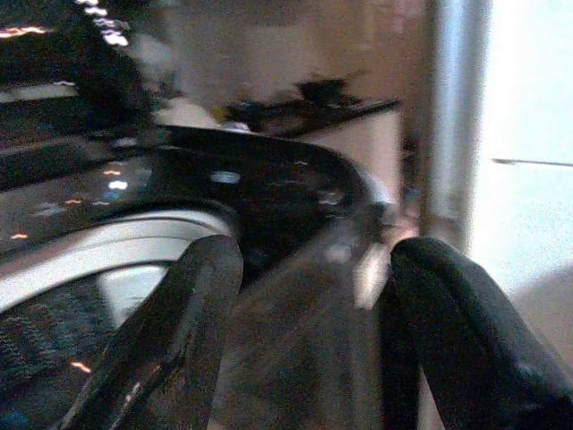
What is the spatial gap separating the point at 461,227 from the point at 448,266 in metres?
0.377

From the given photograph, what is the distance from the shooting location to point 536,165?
1.144 feet

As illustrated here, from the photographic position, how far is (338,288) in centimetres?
31.5

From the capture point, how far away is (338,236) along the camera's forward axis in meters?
0.303

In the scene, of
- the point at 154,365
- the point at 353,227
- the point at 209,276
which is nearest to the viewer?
the point at 154,365

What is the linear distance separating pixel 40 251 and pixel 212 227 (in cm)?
26.7

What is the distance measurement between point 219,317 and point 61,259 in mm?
611

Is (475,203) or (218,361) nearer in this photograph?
(218,361)

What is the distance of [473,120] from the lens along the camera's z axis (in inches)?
14.71

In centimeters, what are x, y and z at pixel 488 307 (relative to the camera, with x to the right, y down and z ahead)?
(3.5, 1.7, 6.5)

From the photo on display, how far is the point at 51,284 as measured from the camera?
1.887 ft

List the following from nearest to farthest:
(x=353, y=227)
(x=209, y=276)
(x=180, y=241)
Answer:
1. (x=209, y=276)
2. (x=353, y=227)
3. (x=180, y=241)

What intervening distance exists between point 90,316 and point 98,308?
0.017m

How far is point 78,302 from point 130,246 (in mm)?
120

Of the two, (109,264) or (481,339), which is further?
(109,264)

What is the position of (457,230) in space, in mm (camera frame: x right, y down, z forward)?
(197, 18, 429)

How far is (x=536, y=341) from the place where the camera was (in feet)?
0.197

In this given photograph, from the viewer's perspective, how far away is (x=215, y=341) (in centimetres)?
7.8

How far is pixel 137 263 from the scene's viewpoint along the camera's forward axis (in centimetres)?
63.1

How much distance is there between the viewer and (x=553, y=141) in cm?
33.4

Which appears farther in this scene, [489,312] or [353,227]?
[353,227]

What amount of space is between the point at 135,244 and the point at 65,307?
0.478 feet

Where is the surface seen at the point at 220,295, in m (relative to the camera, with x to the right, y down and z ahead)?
(-0.016, 0.018, 0.082)
